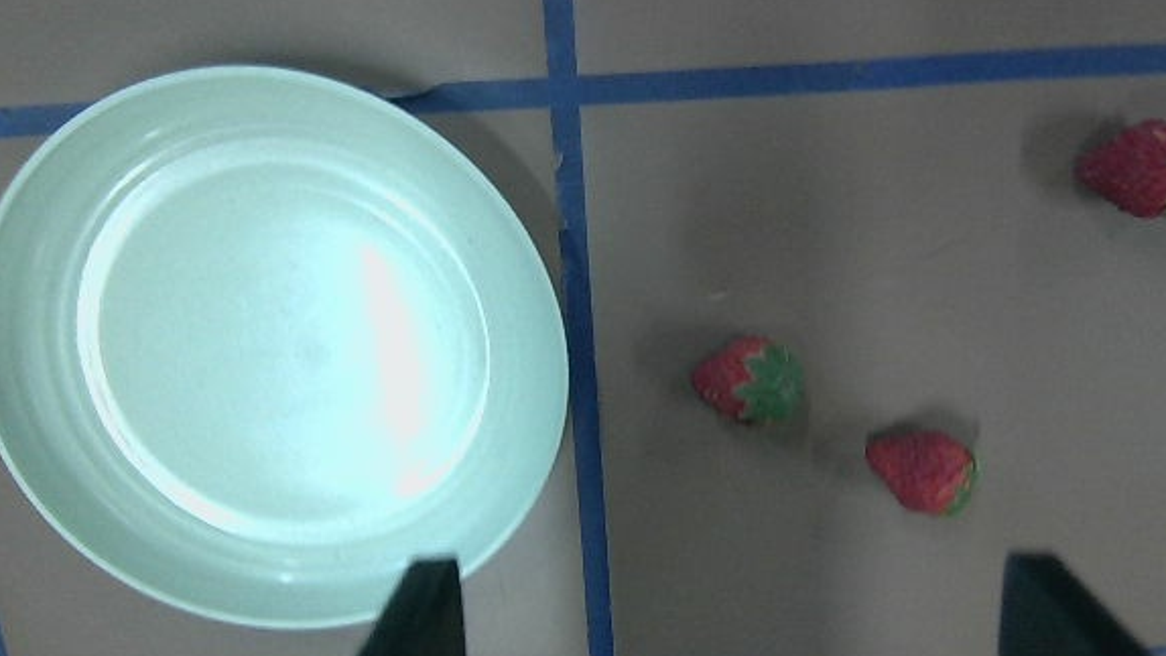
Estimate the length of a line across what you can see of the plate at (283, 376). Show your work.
Physical size ≈ 19.8 cm
Opposite edges: (281, 70), (281, 626)
Apparent size = 626 - 70 = 556 px
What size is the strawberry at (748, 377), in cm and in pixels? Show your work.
Physical size ≈ 3.3 cm
Opposite edges: (720, 349), (787, 417)
Apparent size = √((787 - 720)² + (417 - 349)²) = 95 px
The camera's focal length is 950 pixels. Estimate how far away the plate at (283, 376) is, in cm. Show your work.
Depth = focal length · physical size / apparent size = 950 · 19.8 / 556 = 33.8 cm
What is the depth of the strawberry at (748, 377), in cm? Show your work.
Depth = focal length · physical size / apparent size = 950 · 3.3 / 95 = 33.0 cm
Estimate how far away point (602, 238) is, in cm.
33.2
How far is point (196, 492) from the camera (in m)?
0.347
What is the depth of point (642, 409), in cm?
35.1
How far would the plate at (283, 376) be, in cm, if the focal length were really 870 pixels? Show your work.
Depth = focal length · physical size / apparent size = 870 · 19.8 / 556 = 31.0 cm
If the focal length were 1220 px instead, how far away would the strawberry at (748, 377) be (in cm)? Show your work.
Depth = focal length · physical size / apparent size = 1220 · 3.3 / 95 = 42.4 cm
